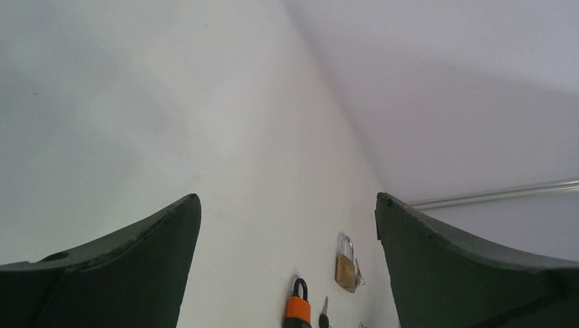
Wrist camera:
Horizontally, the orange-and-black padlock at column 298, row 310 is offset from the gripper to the right.
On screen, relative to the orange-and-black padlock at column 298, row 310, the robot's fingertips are higher.
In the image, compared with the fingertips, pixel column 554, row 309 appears lower.
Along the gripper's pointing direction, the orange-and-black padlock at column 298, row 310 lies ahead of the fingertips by 0.012m.
